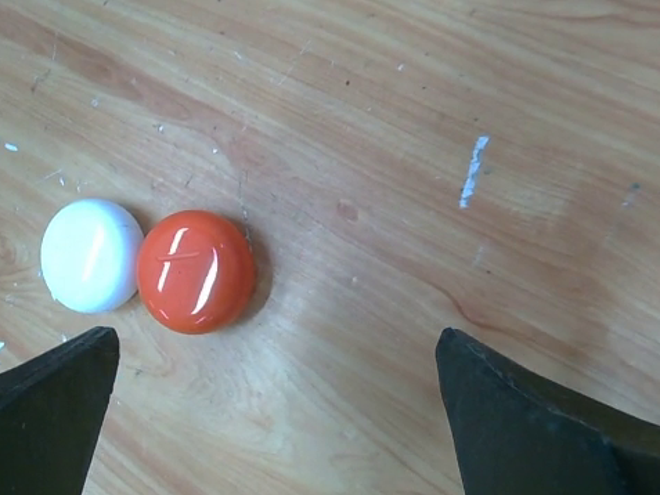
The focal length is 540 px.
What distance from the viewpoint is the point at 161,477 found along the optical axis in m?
0.224

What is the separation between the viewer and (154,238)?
207 mm

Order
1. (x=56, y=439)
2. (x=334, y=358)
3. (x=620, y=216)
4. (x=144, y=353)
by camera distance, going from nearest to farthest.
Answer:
(x=56, y=439) → (x=620, y=216) → (x=334, y=358) → (x=144, y=353)

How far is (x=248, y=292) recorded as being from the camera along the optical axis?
206 mm

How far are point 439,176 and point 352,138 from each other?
3.6 centimetres

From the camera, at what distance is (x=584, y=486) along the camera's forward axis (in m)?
0.079

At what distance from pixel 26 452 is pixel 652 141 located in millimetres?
195

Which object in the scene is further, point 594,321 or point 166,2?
point 166,2

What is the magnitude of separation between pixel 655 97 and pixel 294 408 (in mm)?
165

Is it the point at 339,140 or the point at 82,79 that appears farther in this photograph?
the point at 82,79

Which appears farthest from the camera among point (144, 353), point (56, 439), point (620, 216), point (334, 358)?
point (144, 353)

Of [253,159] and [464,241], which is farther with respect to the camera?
[253,159]

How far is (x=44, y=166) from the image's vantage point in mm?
253

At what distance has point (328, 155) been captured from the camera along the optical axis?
0.211 meters

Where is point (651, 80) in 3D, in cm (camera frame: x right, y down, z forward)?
(10.3, -5.4, 18.1)

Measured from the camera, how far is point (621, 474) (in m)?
0.070

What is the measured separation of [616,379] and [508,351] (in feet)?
0.111

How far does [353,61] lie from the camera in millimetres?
211

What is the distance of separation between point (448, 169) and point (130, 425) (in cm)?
17.2

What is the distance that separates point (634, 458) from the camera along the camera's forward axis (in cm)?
6.9

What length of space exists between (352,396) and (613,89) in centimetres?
13.9

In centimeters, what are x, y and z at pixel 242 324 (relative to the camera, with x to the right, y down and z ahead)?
(-3.6, 3.1, 21.7)

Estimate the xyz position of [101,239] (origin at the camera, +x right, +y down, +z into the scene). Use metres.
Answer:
(-0.094, -0.003, 0.216)
